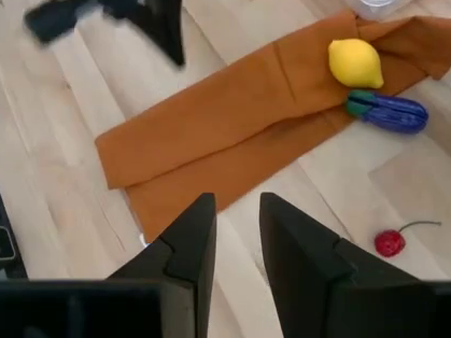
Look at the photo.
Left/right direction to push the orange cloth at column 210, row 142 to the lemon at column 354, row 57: right.
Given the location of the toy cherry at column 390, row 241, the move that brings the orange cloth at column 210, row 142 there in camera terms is 157 mm right, 88 mm down and 81 mm back.
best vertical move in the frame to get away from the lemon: down
